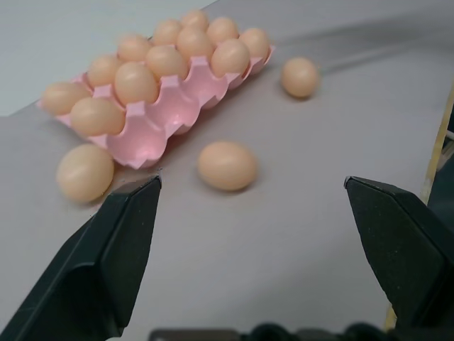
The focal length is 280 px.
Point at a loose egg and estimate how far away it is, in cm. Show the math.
Position in the image: (227, 164)
Endpoints: (196, 166), (258, 166)
Span in pixels = 258 - 196 = 62 px
True span ~ 4.8 cm
Depth = focal length * true span / span in pixels = 280 * 4.8 / 62 = 21.7 cm
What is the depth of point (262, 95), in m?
0.31
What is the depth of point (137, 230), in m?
0.08
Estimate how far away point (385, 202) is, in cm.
8.0
